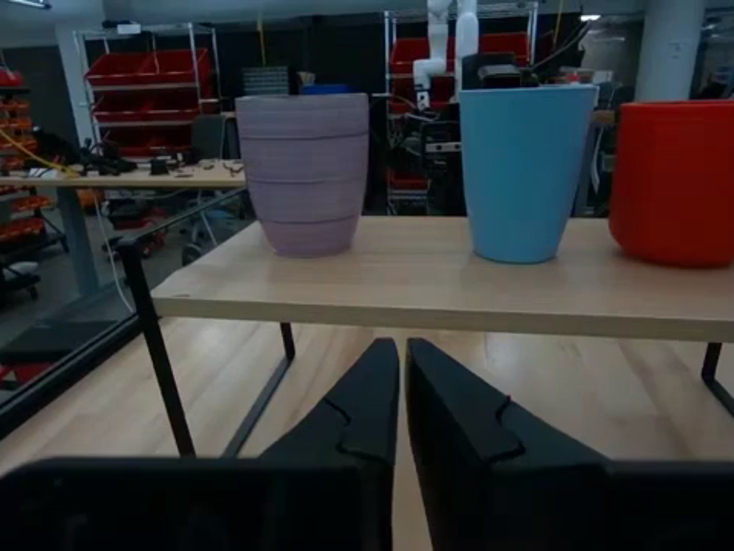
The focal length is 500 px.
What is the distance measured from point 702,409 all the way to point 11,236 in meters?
3.846

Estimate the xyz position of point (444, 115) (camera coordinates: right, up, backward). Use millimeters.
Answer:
(88, 183, -568)

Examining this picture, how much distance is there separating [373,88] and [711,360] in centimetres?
416.9

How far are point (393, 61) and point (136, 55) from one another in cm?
237.2

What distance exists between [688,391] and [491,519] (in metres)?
0.450

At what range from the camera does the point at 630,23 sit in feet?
14.395

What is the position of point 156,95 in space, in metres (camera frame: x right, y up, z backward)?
(-1.904, 1.625, -4.460)

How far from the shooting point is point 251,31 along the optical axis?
4428 millimetres

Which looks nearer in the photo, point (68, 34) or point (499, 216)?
point (499, 216)

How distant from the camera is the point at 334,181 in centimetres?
31.3

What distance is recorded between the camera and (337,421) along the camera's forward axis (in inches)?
2.66

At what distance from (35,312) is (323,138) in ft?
10.275

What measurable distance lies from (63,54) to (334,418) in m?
5.667

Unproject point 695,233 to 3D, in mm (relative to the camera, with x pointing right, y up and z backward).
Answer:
(181, 23, -273)

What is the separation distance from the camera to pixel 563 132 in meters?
0.278

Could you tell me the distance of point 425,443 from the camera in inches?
3.59

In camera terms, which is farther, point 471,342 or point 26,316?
point 26,316

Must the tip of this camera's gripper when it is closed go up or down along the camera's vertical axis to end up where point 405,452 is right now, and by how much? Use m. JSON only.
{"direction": "down", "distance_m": 0.109}

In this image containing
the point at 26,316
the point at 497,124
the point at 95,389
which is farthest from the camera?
the point at 26,316

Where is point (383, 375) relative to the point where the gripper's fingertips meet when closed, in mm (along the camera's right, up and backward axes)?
(-7, 3, 25)

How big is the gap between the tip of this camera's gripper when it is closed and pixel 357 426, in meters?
0.045

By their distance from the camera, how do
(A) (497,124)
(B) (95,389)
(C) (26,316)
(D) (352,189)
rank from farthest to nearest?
(C) (26,316), (B) (95,389), (D) (352,189), (A) (497,124)

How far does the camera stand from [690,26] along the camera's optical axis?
14.173ft

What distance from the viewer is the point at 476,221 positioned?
12.58 inches

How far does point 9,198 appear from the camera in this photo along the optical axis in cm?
316.1

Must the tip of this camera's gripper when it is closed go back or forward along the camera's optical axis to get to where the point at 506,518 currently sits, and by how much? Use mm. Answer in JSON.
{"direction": "back", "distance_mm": 53}
